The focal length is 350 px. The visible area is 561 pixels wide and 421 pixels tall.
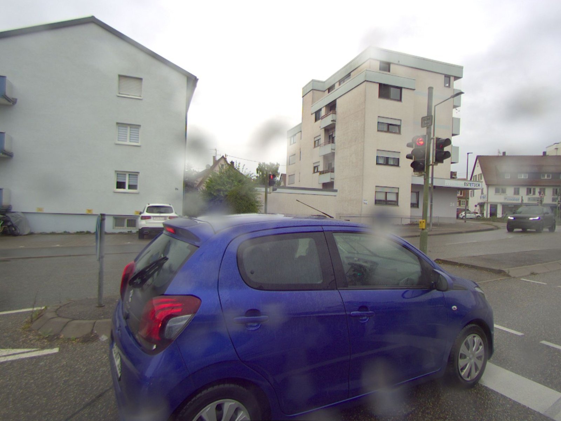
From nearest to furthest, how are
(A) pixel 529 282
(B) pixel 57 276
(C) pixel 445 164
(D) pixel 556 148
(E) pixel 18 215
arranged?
(A) pixel 529 282, (E) pixel 18 215, (B) pixel 57 276, (C) pixel 445 164, (D) pixel 556 148

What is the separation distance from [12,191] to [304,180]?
28.1 m

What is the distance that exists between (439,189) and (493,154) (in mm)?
48651

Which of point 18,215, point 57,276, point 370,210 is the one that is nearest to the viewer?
point 18,215

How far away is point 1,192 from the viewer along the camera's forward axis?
17.1 meters

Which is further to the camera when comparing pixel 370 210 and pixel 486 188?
pixel 486 188

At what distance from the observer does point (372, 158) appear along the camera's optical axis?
2966 cm

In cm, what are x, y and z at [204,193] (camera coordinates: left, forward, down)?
(403, 1838, -88)

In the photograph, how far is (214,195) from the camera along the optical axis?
17.7m

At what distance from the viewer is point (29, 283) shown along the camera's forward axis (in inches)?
706

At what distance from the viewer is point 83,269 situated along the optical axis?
18956 millimetres

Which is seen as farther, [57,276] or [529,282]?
[57,276]

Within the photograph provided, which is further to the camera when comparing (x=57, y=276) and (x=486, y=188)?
(x=486, y=188)

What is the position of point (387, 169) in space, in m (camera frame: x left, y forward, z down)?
(-9.32, 30.20, -3.43)

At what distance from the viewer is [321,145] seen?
35.4 metres

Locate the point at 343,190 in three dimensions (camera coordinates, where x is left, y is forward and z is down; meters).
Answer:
(-5.82, 31.84, -1.76)

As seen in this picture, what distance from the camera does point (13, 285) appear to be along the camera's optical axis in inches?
693

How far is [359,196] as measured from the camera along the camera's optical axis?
96.4 ft

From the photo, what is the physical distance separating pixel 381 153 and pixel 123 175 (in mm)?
20836

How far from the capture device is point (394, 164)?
100.0ft

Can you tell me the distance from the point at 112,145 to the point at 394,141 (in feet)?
74.3

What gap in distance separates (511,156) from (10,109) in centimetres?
8155

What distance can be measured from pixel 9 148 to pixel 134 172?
6031 millimetres
